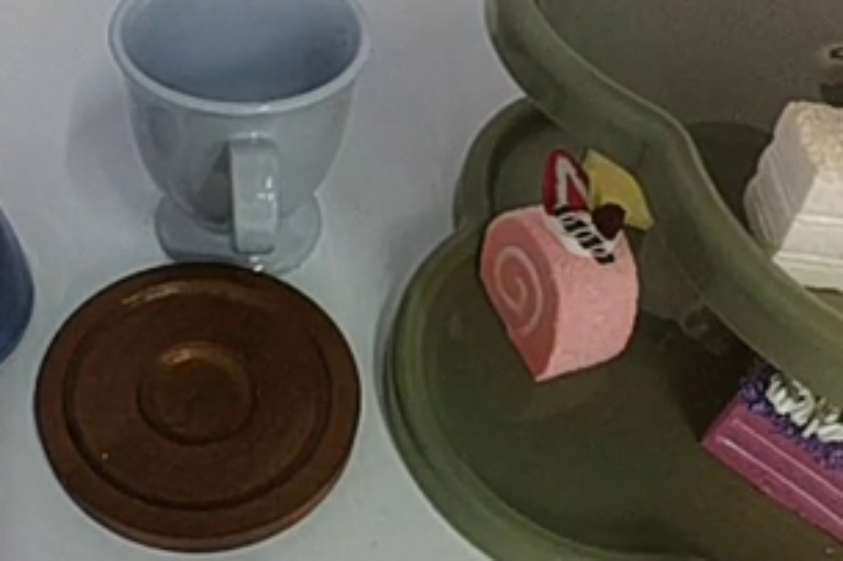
In a largest-first ranking, would it be wrong to place the brown saucer at pixel x=197, y=391 ahead of the pink roll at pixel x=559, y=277?
no
Scanning the photo from its right edge to its left, does the centre come after or before the pink roll?
after
